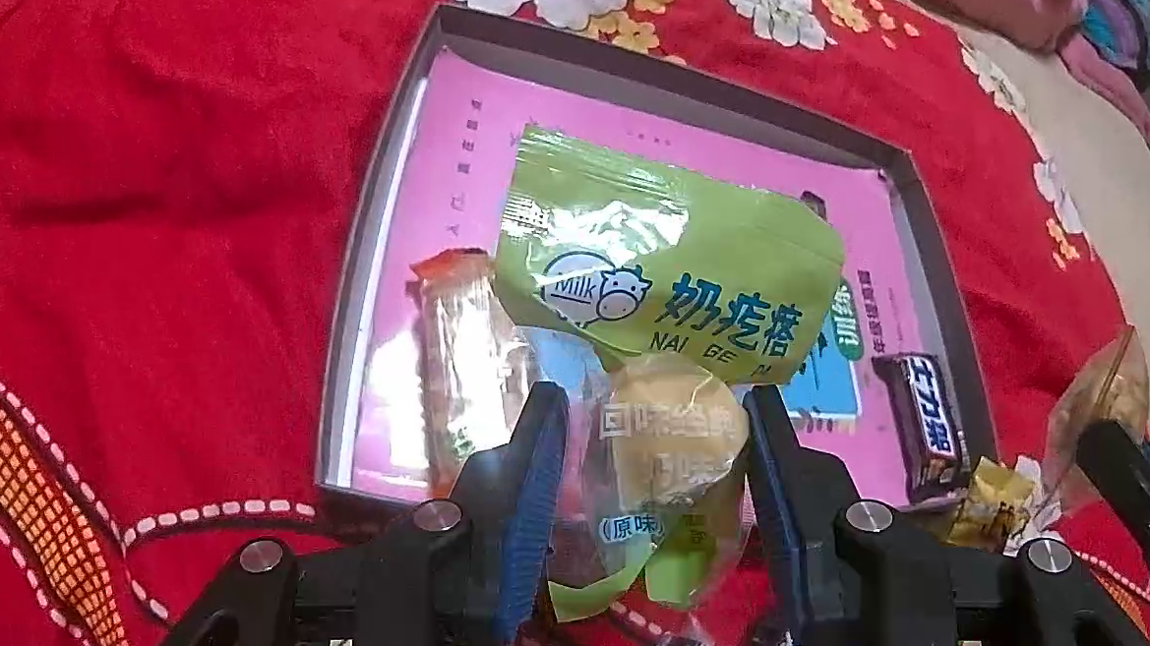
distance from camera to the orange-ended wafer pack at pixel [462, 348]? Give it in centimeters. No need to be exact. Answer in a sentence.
The orange-ended wafer pack at pixel [462, 348] has a depth from the camera of 19 centimeters.
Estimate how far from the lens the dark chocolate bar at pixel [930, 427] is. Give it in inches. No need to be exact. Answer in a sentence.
The depth of the dark chocolate bar at pixel [930, 427] is 11 inches.
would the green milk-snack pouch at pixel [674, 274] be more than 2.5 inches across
no
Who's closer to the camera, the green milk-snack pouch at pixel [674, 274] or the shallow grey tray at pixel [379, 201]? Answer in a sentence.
Comparing how far the green milk-snack pouch at pixel [674, 274] and the shallow grey tray at pixel [379, 201] are from the camera, the nearer is the green milk-snack pouch.
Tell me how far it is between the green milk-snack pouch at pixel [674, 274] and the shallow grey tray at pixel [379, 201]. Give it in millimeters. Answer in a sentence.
The distance from the green milk-snack pouch at pixel [674, 274] to the shallow grey tray at pixel [379, 201] is 160 millimeters.
